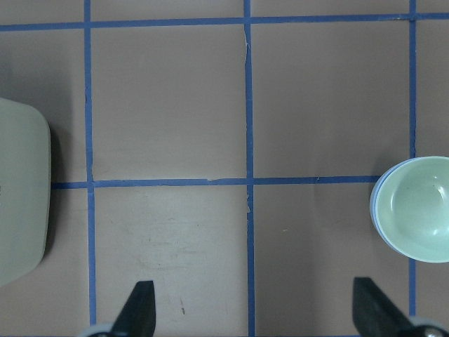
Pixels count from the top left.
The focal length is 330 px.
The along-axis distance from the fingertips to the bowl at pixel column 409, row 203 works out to 12.6 inches.
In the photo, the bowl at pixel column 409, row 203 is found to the right of the gripper.
